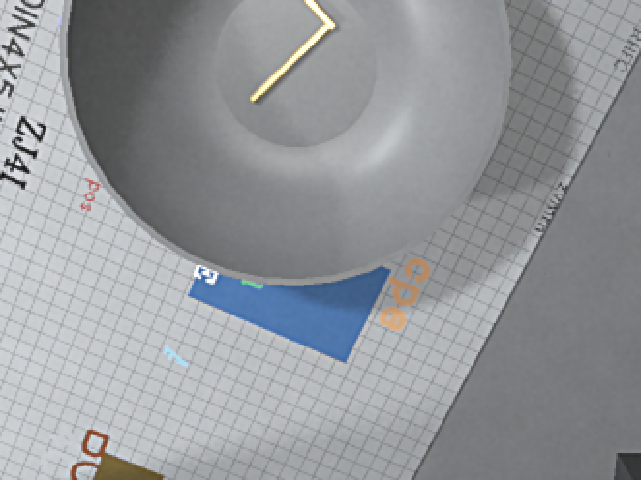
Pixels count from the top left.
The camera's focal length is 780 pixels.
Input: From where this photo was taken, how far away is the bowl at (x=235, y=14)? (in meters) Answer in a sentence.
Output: That's 0.355 metres.
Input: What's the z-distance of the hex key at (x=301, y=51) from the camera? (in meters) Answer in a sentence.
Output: I'd estimate 0.354 metres.
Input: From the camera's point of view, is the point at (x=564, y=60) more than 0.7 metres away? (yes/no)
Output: no
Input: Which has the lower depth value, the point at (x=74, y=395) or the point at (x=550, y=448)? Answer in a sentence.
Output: The closer one is the point at (x=74, y=395).
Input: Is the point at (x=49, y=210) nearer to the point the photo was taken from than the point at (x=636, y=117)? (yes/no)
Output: yes
